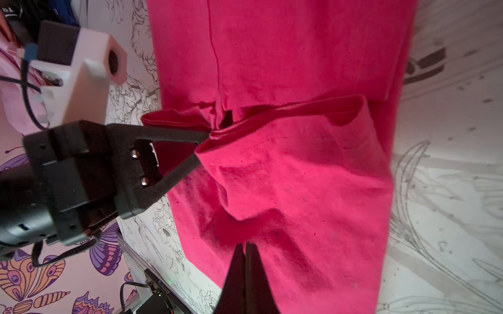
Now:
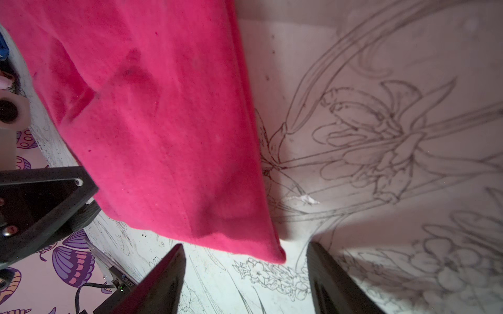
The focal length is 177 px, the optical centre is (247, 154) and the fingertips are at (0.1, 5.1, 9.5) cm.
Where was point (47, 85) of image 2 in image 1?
[196, 202]
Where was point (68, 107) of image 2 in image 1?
[207, 220]
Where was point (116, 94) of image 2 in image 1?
[268, 250]
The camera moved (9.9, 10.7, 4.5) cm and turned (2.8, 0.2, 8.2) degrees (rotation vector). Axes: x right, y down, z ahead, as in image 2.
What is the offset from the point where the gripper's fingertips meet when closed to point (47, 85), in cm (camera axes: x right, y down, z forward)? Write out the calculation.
In image 1: (196, 202)
Lens distortion: small
With the camera's turn undone = (196, 202) rotated by (-2.8, -0.2, -8.2) degrees = (203, 218)
Shift in x = 203 - 47 = 156 px
Pixels from centre = 203 - 247 = -44 px
Depth = (focal length * move right - pixels from centre * move ahead) / shift = (177 * 9.9 - (-44) * 4.5) / 156 = (1752.3 - (-198)) / 156 = 1950.3 / 156 = 12.5 cm
Right of the camera ~ -14.2 cm
Down from the camera ~ -4.5 cm
From the fingertips = (right, down, depth) - fingertips = (-14.2, -4.5, 12.5) - (0.1, 5.1, 9.5) = (-14.3, -9.6, 3.0) cm
Would the fingertips close on that exact spot? no
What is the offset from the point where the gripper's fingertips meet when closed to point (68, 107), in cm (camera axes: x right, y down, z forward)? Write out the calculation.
In image 1: (207, 220)
Lens distortion: small
With the camera's turn undone = (207, 220) rotated by (-2.8, -0.2, -8.2) degrees = (216, 235)
Shift in x = 216 - 68 = 148 px
Pixels from centre = 216 - 247 = -31 px
Depth = (focal length * move right - pixels from centre * move ahead) / shift = (177 * 9.9 - (-31) * 4.5) / 148 = (1752.3 - (-139.5)) / 148 = 1891.8 / 148 = 12.8 cm
Right of the camera ~ -13.0 cm
Down from the camera ~ -3.2 cm
From the fingertips = (right, down, depth) - fingertips = (-13.0, -3.2, 12.8) - (0.1, 5.1, 9.5) = (-13.1, -8.3, 3.3) cm
Would the fingertips close on that exact spot? no
